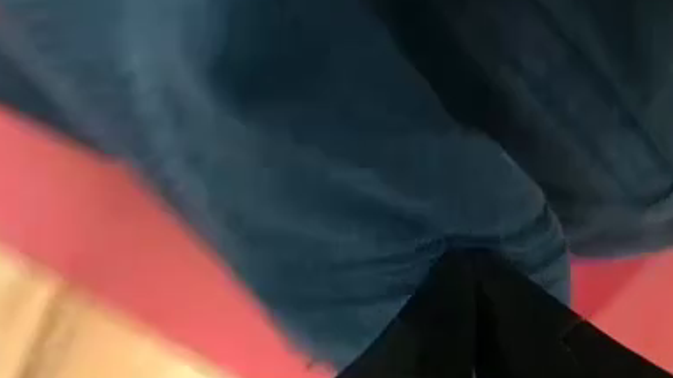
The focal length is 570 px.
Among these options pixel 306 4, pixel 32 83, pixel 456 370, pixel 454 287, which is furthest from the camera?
pixel 32 83

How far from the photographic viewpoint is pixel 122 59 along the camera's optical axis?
130 mm

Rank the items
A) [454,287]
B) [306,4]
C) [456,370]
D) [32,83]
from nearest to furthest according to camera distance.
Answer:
[456,370], [454,287], [306,4], [32,83]

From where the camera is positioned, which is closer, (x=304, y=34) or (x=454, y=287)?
(x=454, y=287)

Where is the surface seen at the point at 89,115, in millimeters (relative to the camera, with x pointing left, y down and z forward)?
(55, -17, 137)

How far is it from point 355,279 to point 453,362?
6.2 cm

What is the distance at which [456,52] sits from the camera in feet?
0.377

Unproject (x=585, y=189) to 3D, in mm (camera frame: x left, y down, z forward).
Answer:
(-55, 0, 120)

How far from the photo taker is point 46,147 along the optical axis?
5.79 inches

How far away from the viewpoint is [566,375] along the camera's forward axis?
58 millimetres

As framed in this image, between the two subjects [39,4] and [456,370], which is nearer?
[456,370]

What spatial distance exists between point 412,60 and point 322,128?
0.077ft

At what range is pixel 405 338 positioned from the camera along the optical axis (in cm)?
7.0

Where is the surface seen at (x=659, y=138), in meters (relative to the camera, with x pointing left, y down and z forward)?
(-0.070, -0.011, 0.115)

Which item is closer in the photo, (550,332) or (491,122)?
(550,332)

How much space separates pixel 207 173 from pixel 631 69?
0.306ft

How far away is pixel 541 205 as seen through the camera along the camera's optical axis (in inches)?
4.56

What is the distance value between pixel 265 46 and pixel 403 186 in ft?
0.130

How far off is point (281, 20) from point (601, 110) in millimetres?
69

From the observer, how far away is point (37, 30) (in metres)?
0.131

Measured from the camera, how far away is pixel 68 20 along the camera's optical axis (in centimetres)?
13.0

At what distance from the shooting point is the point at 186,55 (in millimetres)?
123

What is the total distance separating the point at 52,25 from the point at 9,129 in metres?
0.031
